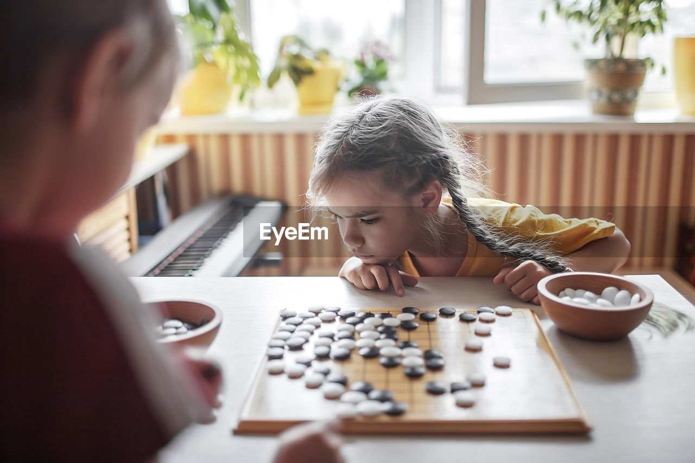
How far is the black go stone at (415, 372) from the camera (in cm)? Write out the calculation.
Opposite edges: (404, 372), (426, 371)
Real span ≈ 2.5 cm
Apparent span = √((426 - 404)² + (372 - 371)²) = 22 px
Focal length ≈ 610 px
Depth = focal length × real span / apparent span = 610 × 2.5 / 22 = 69.3 cm
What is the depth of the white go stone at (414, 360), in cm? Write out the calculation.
Opposite edges: (401, 361), (424, 360)
Real span ≈ 2.7 cm
Apparent span = √((424 - 401)² + (361 - 360)²) = 23 px
Depth = focal length × real span / apparent span = 610 × 2.7 / 23 = 71.6 cm
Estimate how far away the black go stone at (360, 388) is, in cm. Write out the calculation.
Opposite edges: (351, 384), (372, 389)
Real span ≈ 2.4 cm
Apparent span = √((372 - 351)² + (389 - 384)²) = 22 px
Depth = focal length × real span / apparent span = 610 × 2.4 / 22 = 66.5 cm
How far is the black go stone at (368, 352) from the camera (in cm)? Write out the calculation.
Opposite edges: (358, 352), (379, 352)
Real span ≈ 2.6 cm
Apparent span = 379 - 358 = 21 px
Depth = focal length × real span / apparent span = 610 × 2.6 / 21 = 75.5 cm
